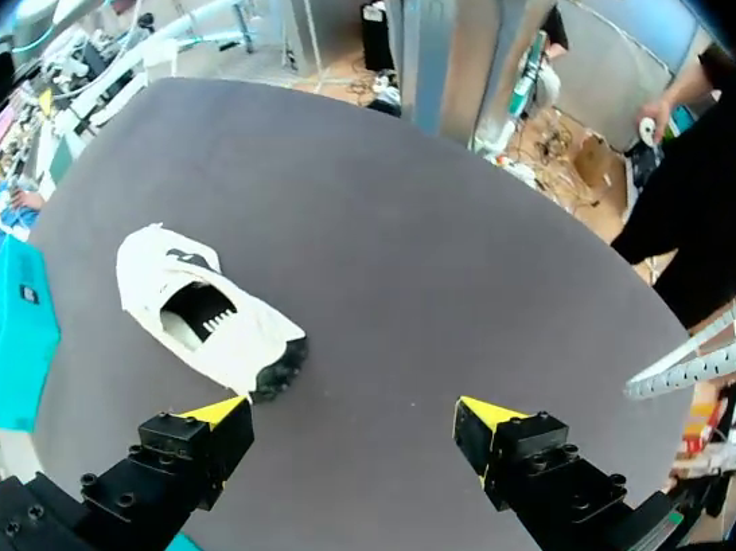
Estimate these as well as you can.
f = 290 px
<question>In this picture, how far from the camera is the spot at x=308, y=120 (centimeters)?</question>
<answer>About 40.5 centimeters.</answer>
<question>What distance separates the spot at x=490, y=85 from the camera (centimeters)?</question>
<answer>About 53.1 centimeters.</answer>
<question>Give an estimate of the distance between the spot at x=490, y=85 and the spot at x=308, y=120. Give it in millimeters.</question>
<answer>About 463 millimeters.</answer>
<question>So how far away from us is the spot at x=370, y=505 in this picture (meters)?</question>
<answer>About 0.207 meters.</answer>
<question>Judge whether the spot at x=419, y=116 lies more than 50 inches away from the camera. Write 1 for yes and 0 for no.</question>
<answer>0</answer>
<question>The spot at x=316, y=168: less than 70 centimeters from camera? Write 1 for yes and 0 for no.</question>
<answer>1</answer>
